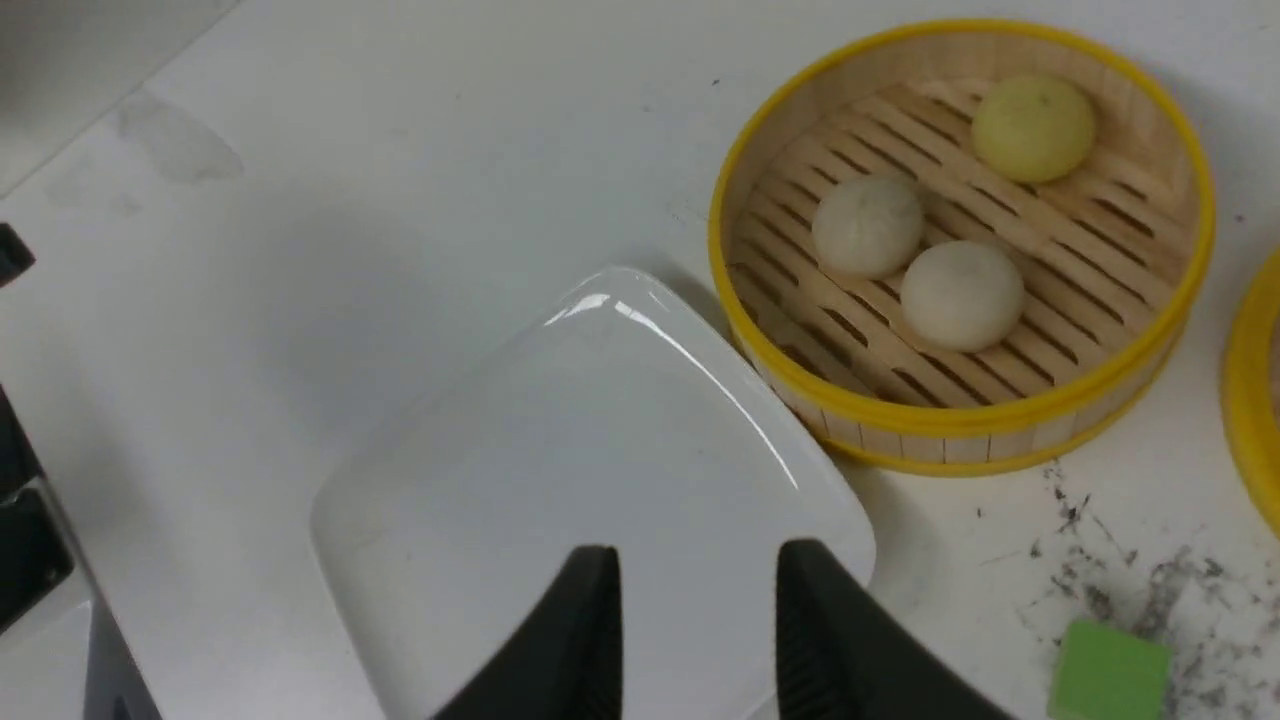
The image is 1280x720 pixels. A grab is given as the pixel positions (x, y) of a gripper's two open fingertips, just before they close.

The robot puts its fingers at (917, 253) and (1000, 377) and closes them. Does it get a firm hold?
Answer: Yes

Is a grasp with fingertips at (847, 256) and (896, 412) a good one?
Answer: No

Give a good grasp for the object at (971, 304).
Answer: [[879, 312], [1048, 309]]

